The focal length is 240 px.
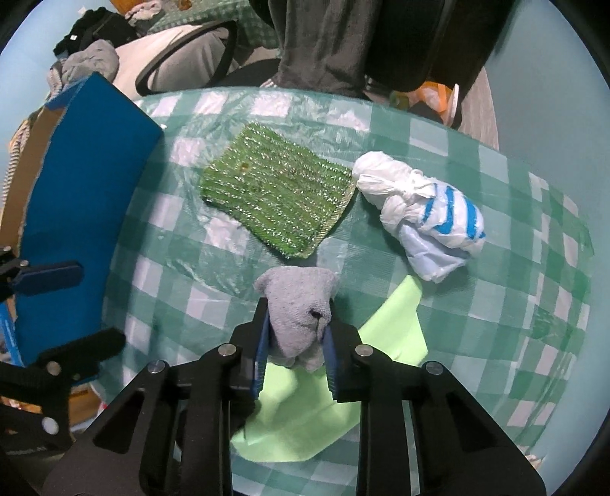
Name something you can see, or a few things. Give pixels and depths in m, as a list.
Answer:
- grey rolled sock (296, 305): 0.099 m
- chair (183, 64): 0.696 m
- glittery green knitted cloth (276, 194): 0.155 m
- light green cloth (305, 411): 0.143 m

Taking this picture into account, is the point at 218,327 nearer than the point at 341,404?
No

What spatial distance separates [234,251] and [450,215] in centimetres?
14.3

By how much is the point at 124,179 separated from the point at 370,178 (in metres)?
0.218

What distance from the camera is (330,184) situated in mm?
157

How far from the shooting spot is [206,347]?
162 millimetres

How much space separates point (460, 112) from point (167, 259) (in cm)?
107.7

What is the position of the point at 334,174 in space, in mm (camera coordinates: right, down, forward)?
(28, -51, 158)

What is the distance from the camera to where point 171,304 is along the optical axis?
0.171 m

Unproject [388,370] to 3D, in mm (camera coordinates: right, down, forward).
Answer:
(30, 39, 64)

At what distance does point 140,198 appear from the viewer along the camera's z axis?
0.630 feet

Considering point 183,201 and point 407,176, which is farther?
point 183,201

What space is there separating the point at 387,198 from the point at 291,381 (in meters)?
0.136

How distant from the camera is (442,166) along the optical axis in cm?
15.3

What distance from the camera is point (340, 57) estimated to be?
328 millimetres

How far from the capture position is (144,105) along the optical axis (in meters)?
0.218

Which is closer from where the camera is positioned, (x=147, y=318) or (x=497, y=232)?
(x=497, y=232)

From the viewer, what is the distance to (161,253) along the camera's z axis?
17.9cm
